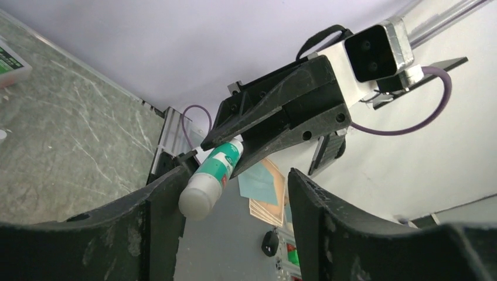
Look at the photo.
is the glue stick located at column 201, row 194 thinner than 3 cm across Yes.
